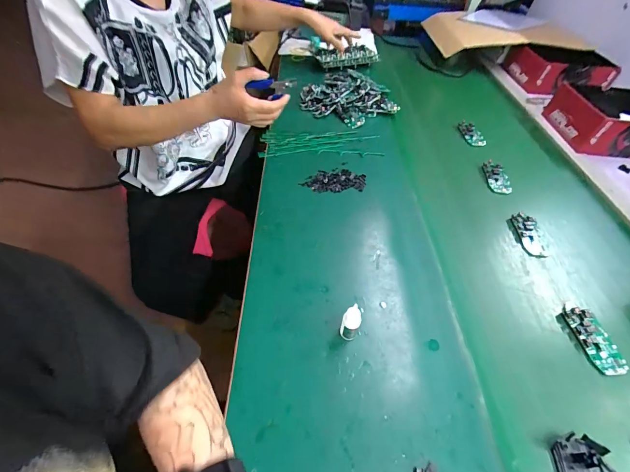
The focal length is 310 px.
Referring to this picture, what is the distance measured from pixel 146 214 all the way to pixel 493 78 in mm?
1115

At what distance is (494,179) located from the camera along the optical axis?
63.7 centimetres

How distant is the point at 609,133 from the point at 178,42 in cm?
97.4

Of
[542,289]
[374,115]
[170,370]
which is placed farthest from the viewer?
[374,115]

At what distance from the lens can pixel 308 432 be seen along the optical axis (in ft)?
1.103

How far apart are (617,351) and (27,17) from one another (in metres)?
1.051

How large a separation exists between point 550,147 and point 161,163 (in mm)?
984

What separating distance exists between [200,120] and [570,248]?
2.377 feet

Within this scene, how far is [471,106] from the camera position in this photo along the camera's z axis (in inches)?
36.56

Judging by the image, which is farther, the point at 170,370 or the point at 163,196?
the point at 163,196

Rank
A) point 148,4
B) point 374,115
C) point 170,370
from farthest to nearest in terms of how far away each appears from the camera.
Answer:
point 374,115 > point 148,4 > point 170,370

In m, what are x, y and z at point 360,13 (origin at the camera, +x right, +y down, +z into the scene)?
(0.173, -0.843, 1.157)

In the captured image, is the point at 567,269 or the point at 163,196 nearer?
the point at 567,269

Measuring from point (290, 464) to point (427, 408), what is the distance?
162 mm

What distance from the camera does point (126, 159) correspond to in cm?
76.6

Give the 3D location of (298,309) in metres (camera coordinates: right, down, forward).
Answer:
(-0.024, 0.104, 0.433)

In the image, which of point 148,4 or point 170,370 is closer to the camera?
point 170,370

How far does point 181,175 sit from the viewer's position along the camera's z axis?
830 millimetres

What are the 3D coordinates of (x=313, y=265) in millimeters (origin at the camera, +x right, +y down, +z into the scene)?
(-3, 46, 484)

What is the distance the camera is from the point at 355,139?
704mm

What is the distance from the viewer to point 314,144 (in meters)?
0.687

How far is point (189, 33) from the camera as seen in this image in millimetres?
672

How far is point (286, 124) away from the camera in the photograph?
73.1cm
